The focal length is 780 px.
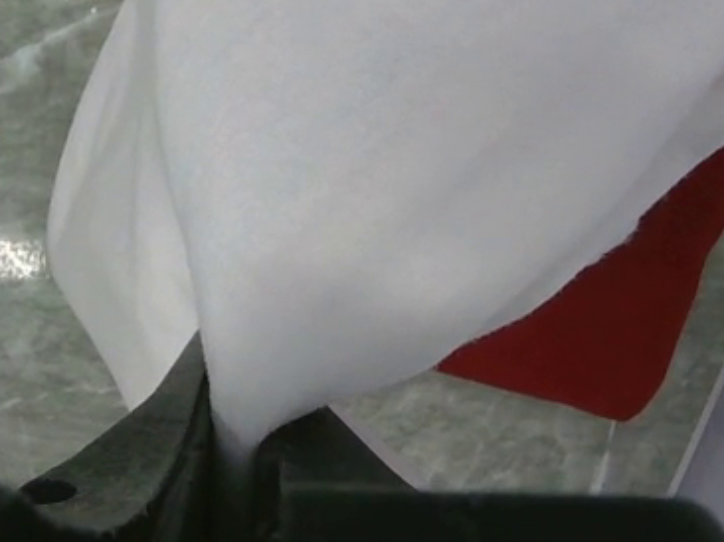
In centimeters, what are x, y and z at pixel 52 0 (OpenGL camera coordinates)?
(-13.7, 12.0, -32.8)

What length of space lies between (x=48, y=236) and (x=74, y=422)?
11.0cm

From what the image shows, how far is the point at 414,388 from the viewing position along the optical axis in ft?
1.32

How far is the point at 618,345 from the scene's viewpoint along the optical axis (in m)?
0.37

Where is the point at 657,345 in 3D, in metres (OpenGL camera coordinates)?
(0.132, -0.033, -0.368)

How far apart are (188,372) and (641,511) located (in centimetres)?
8.8

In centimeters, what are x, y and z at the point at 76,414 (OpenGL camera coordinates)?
(-14.6, -7.4, -38.6)

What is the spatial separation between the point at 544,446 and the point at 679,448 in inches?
2.80

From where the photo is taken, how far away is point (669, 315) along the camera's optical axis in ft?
1.20

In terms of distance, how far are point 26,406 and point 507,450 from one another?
249 mm

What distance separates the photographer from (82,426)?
38.9cm

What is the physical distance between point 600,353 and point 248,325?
0.940 feet

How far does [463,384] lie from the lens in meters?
0.40

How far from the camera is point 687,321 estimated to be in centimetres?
40.6

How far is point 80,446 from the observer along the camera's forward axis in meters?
0.39

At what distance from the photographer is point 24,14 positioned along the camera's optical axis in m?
0.33

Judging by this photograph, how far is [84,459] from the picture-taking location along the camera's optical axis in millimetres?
82

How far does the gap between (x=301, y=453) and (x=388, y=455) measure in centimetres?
33.5
